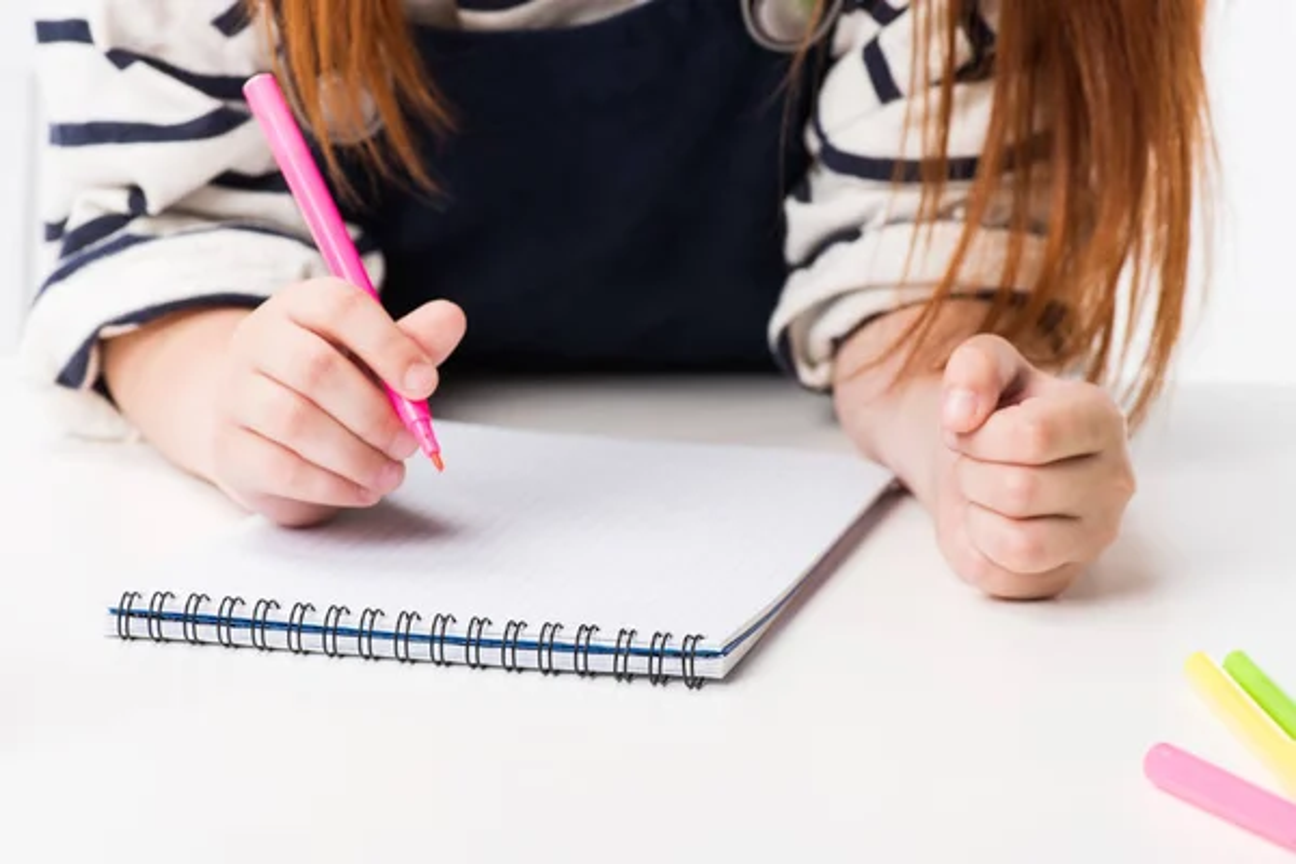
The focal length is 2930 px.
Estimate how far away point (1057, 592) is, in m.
0.779
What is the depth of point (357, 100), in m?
0.950
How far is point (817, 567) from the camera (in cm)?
79.5
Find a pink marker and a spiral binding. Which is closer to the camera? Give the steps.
Pink marker: pixel (327, 225), depth ~ 80.4 cm
Spiral binding: pixel (409, 636), depth ~ 72.7 cm
Compare the depths: 72.7 < 80.4
Closer: spiral binding
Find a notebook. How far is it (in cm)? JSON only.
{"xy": [528, 560], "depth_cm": 77.3}
